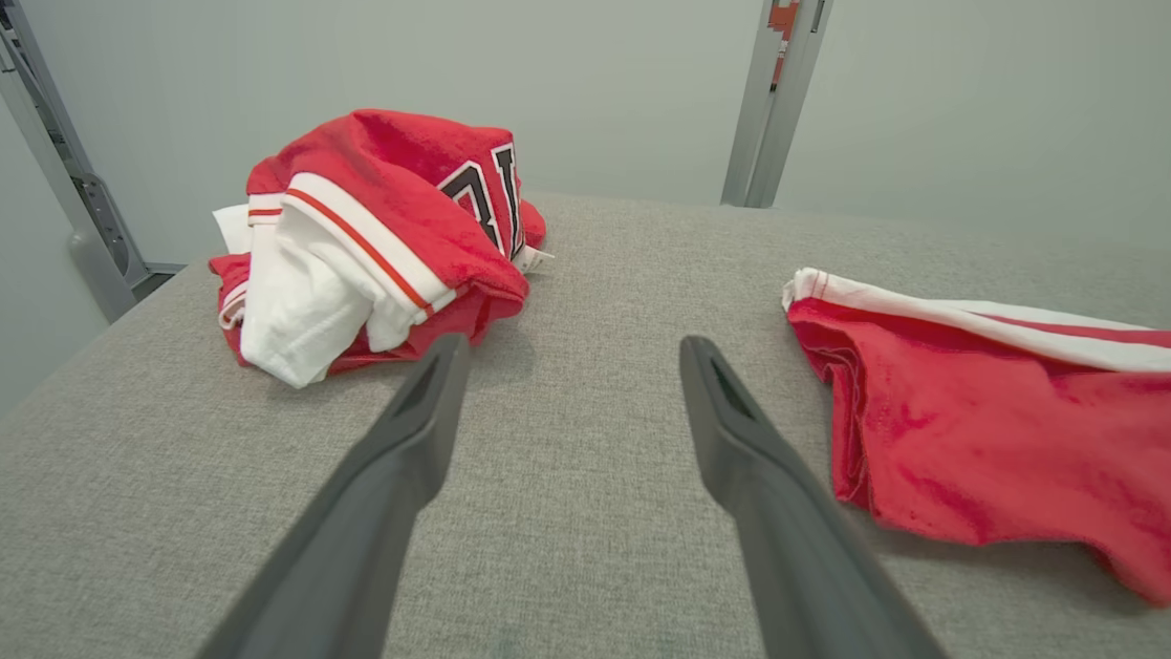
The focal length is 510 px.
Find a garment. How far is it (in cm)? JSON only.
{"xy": [397, 229], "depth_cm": 20.7}
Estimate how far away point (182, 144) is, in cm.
73.5
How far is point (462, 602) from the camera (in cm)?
16.6
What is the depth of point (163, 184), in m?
0.775
